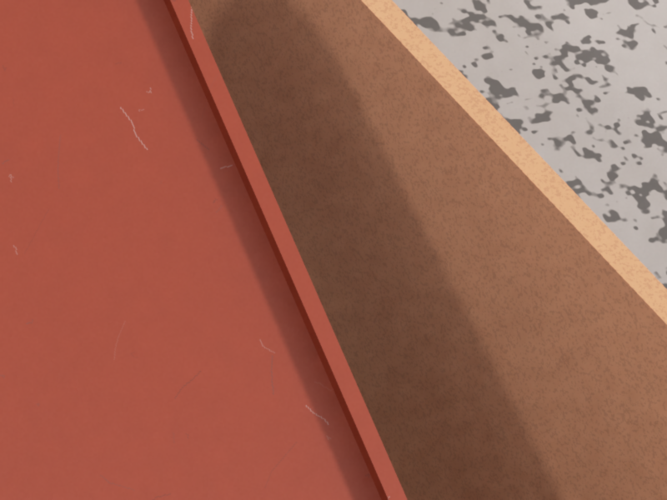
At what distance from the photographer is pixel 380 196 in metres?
0.506

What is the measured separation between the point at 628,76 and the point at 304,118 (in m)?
0.316

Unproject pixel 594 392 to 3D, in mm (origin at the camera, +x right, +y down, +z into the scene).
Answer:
(56, 30, 468)

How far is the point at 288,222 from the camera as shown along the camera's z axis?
21.40 inches

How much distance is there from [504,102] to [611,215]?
0.060 meters

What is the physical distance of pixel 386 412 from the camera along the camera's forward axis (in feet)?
1.771

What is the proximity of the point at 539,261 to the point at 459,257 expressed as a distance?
1.11 inches

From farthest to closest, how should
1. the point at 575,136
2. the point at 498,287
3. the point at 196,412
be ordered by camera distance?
1. the point at 575,136
2. the point at 498,287
3. the point at 196,412

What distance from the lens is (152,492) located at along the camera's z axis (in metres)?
0.432

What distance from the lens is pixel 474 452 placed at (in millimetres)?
514

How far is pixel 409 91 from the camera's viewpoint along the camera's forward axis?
48.1 cm

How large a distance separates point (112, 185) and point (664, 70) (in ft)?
1.351

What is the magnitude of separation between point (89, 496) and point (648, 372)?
0.382 feet

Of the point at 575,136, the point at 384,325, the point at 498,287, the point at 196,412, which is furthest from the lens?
the point at 575,136

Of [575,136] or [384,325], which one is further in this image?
[575,136]

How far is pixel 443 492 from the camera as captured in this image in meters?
0.532

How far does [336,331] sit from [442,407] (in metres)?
0.040

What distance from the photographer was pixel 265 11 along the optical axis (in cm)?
51.6

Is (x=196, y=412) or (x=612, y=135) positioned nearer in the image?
(x=196, y=412)

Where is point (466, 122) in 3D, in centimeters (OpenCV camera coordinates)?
(2.8, -2.7, 46.8)

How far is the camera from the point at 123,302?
0.440 metres

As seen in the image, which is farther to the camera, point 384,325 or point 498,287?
point 384,325

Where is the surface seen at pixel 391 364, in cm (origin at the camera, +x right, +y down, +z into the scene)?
(1.4, 2.8, 53.0)
